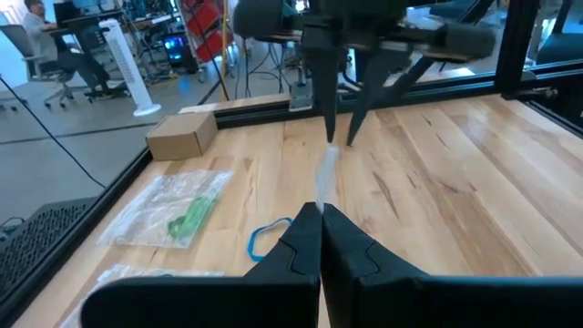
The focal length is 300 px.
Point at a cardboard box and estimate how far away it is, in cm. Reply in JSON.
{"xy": [178, 140], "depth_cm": 55.8}
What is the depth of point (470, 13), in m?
0.523
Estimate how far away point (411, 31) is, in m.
0.217
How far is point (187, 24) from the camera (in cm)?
332.3
